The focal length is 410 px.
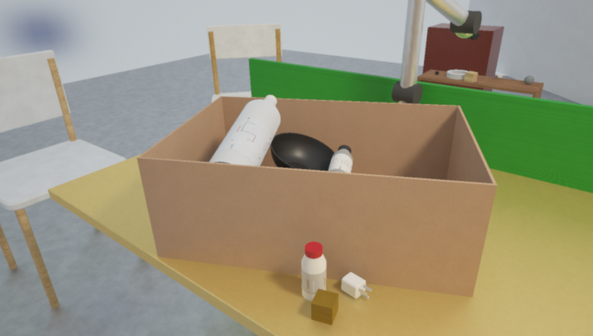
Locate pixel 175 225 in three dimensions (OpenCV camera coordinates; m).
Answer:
(-0.232, 0.109, 0.778)

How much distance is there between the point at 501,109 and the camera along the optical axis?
107.5 centimetres

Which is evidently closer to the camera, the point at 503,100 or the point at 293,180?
the point at 293,180

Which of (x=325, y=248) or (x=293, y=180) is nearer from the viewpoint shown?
(x=293, y=180)

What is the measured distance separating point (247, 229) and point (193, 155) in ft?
0.925

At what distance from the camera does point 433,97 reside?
1.178 metres

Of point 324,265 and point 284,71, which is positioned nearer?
point 324,265

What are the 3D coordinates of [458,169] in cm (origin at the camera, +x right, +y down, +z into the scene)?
(35.6, 0.2, 89.4)

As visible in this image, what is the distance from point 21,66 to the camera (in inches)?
62.40

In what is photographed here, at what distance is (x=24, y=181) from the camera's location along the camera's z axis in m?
1.462

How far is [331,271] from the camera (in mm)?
746

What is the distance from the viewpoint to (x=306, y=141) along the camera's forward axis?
97.6 centimetres

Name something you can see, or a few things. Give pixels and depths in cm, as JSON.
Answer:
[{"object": "plug", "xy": [354, 285], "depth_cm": 69.7}, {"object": "bottle", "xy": [312, 270], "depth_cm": 67.5}, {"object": "bowl", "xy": [300, 152], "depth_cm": 97.5}]

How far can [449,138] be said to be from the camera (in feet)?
3.260

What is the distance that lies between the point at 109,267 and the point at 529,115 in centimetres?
165.4

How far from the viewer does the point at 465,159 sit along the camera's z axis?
32.61 inches

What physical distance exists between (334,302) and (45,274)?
4.179 ft

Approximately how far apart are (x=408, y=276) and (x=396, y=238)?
0.272ft
